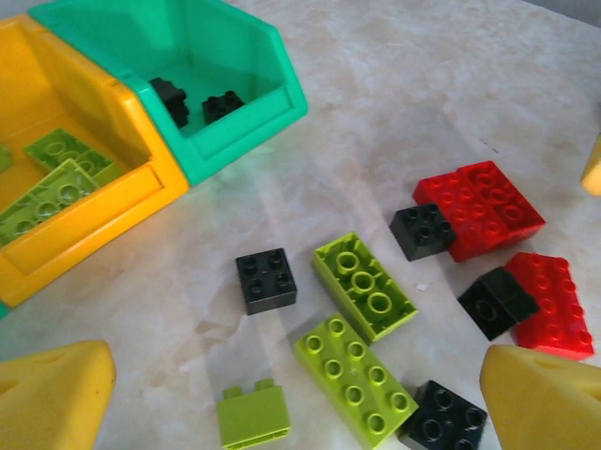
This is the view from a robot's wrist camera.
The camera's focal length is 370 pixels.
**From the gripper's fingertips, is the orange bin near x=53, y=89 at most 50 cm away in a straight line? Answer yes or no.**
Yes.

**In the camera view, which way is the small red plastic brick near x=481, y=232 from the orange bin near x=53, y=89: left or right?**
right

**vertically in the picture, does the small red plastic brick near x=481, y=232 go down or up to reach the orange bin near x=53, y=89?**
up

